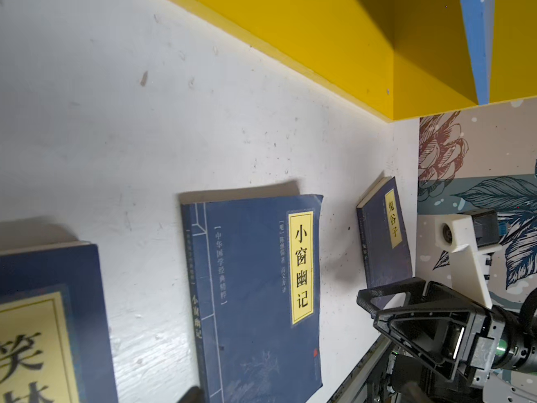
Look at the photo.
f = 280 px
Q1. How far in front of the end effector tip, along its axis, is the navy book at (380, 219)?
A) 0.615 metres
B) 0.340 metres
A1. B) 0.340 metres

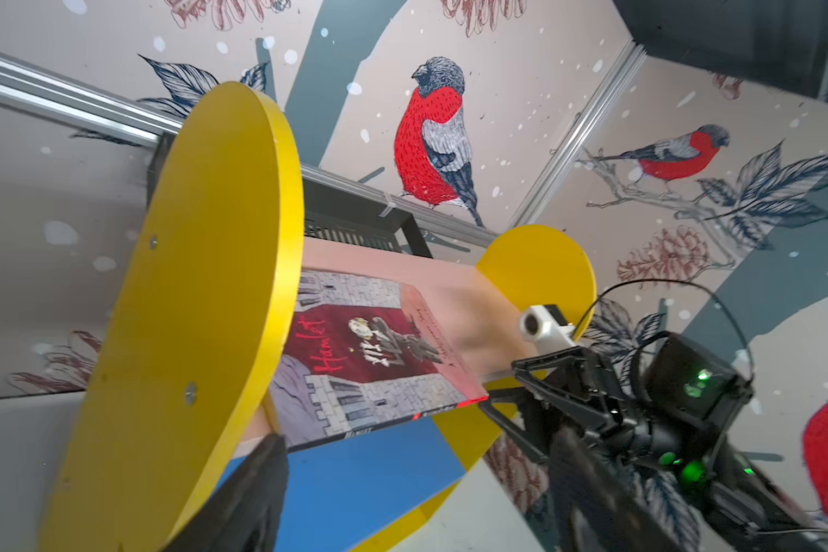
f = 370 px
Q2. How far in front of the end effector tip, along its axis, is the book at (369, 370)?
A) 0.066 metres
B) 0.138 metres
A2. B) 0.138 metres

